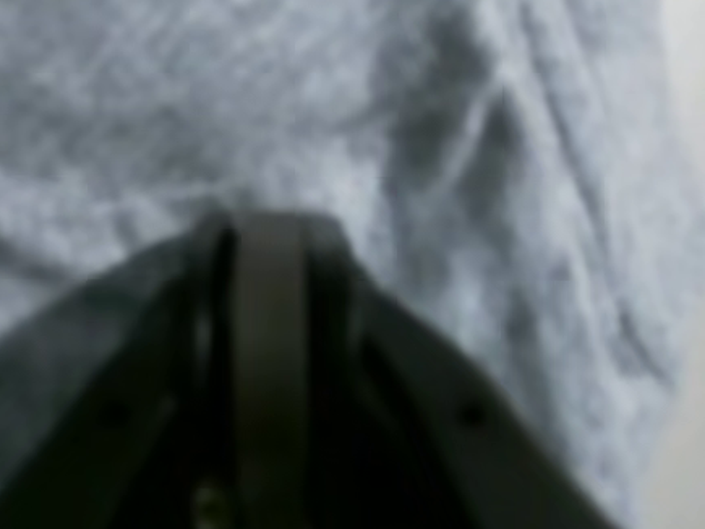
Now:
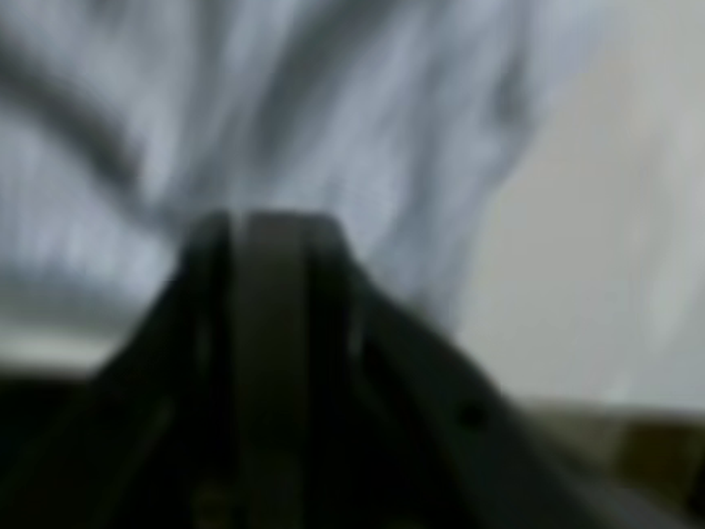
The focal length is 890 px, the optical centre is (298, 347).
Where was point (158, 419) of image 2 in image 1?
on the gripper
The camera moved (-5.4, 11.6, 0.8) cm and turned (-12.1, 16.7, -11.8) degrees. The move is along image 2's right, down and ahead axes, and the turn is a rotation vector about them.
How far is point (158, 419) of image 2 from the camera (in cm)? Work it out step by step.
Same point in image 1: it moves with the camera, so can't triangulate
Estimated depth ≈ 8.5 cm
